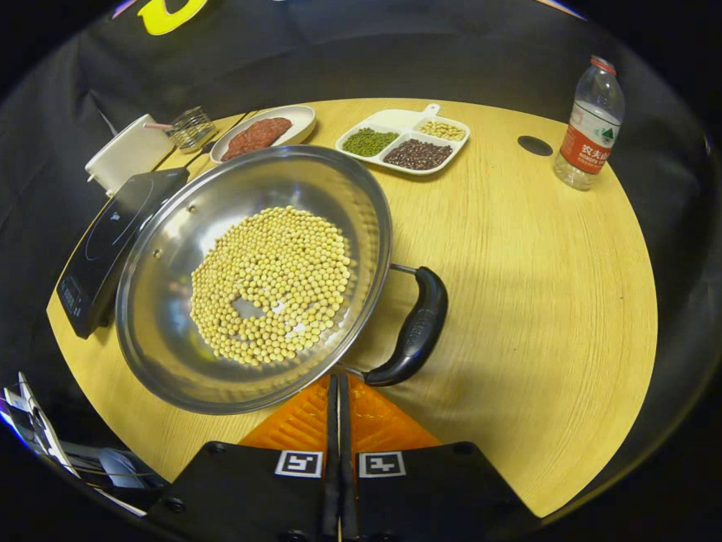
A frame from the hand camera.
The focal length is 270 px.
Which lies at the greater depth: the pot at pixel (174, 312) or the spot at (331, 431)?
=> the pot at pixel (174, 312)
Can you tell if the divided white dish at pixel (405, 137) is closer to the camera than the spot at (234, 84)? True or false?
=> true
Report the depth value at the spot at (399, 234). (in cm)
=> 25.0 cm
Let me know the depth of the spot at (555, 313). (in cm)
=> 18.2 cm
Where along the depth axis is the spot at (189, 158), counting from the camera? (in cm)
=> 45.1 cm
depth of the spot at (157, 367)
(in cm)
=> 15.8 cm
Looking at this photo, what's the depth of the spot at (266, 377)? (in cm)
=> 17.8 cm
Please estimate how far the pot at pixel (174, 312) lies from the divided white dish at pixel (405, 137). (in cm)
=> 36.8 cm
